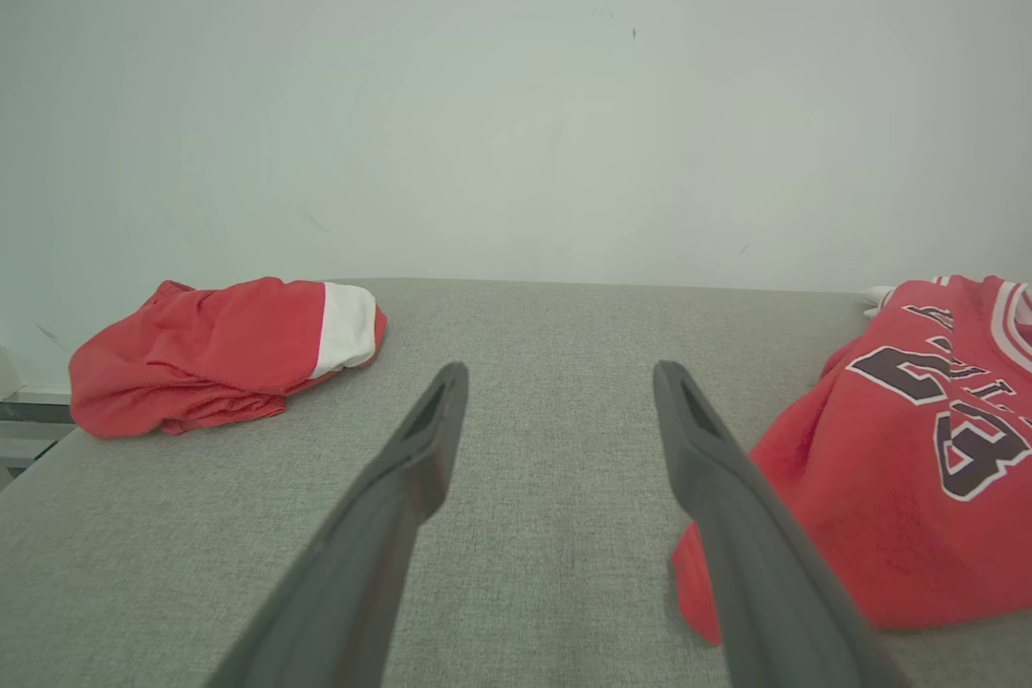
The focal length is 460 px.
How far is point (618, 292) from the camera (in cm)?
46.0
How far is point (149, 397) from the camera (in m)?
0.267
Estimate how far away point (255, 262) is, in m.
0.629
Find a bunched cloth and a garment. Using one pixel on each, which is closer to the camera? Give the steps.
Bunched cloth: pixel (221, 348), depth ≈ 27.9 cm
Garment: pixel (956, 459), depth ≈ 22.4 cm
Compare the depths: 22.4 < 27.9
Closer to the camera: garment
